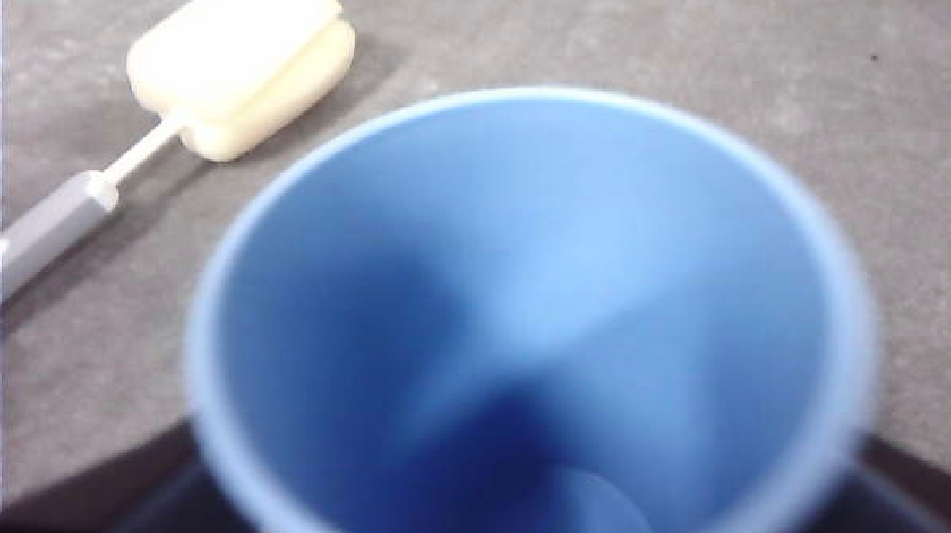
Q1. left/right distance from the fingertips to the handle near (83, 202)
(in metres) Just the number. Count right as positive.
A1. -0.144

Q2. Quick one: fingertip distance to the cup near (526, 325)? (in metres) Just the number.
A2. 0.013

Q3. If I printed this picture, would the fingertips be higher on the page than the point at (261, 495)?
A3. yes

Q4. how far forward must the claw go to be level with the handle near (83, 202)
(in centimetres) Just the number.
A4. 11.1

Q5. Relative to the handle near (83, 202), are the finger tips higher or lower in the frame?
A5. lower

